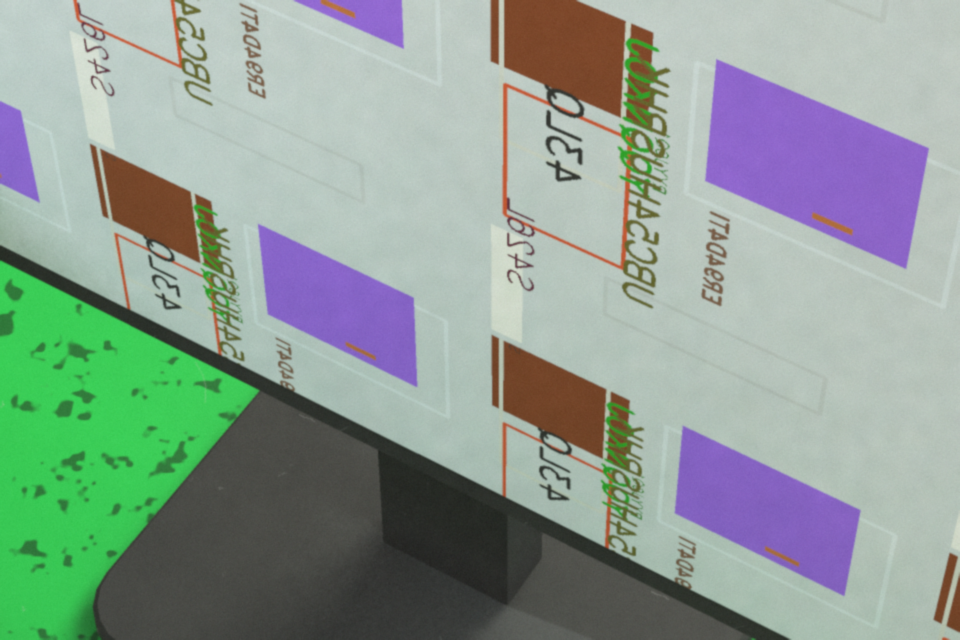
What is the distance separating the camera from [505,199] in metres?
0.77

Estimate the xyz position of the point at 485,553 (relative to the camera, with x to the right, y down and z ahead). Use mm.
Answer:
(2, 85, 944)

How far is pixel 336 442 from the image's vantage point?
1011mm

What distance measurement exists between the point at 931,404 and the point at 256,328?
0.887ft

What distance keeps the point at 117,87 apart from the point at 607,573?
0.887 feet

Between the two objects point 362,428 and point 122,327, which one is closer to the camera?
point 362,428

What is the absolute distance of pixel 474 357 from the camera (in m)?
0.84

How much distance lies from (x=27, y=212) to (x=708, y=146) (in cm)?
32.3

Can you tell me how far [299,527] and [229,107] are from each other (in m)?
0.22

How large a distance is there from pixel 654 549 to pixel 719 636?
107 millimetres

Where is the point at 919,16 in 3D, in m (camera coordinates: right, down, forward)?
(0.106, -0.074, 0.627)

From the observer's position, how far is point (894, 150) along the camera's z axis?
664 mm

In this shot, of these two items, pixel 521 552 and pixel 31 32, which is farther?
pixel 521 552

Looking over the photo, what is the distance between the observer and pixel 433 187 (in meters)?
0.79

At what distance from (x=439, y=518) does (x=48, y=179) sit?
0.613 feet

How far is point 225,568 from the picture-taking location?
974 millimetres

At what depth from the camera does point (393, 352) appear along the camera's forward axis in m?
0.86

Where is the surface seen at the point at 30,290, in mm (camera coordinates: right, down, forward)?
(-187, -12, 1074)

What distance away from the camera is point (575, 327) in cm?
79.6

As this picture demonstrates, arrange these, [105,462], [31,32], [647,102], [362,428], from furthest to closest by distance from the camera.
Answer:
[105,462] > [362,428] > [31,32] > [647,102]

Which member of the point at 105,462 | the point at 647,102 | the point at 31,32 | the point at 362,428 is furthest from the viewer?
the point at 105,462

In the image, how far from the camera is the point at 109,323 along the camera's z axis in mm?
1062
